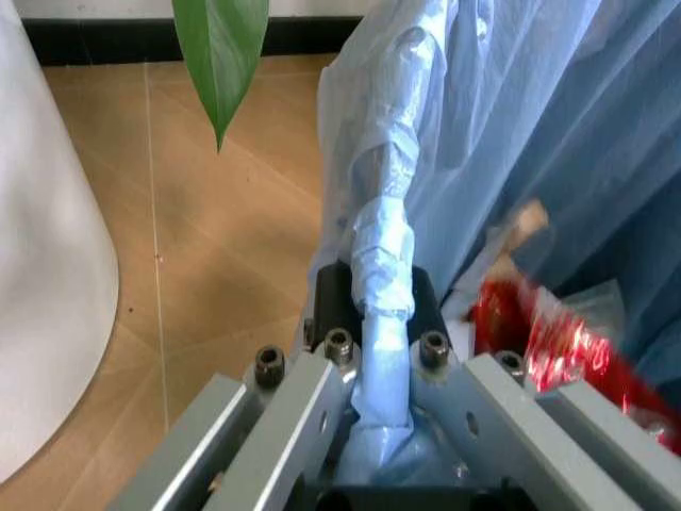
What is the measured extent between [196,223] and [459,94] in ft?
1.580

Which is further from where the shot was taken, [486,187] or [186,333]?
[186,333]

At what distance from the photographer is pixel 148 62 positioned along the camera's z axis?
2.109 feet

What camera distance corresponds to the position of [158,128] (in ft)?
1.923

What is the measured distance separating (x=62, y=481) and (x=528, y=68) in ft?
1.645

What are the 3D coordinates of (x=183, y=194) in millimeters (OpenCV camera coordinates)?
(-243, -75, 545)

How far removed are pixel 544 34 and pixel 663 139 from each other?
93 mm

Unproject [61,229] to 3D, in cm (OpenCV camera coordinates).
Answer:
(-25.6, -2.0, 31.9)

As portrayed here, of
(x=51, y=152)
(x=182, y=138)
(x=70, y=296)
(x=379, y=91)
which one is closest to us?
(x=379, y=91)

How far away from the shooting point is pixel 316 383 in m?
0.077

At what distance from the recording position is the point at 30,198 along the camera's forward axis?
0.274 meters

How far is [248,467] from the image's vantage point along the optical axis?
63mm

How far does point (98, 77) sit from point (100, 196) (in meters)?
0.205

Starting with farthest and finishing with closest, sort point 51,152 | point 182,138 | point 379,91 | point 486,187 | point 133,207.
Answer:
point 182,138
point 133,207
point 51,152
point 486,187
point 379,91

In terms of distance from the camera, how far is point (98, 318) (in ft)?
1.318

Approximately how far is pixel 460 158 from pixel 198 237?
1.513ft

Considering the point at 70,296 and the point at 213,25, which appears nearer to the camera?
the point at 213,25

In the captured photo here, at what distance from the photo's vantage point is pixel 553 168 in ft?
0.587

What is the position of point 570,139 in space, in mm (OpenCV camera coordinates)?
(115, -44, 170)

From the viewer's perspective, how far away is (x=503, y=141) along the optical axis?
14.0 centimetres

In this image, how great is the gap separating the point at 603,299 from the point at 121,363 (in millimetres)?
492

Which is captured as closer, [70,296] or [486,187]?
[486,187]

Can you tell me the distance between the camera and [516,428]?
0.063m
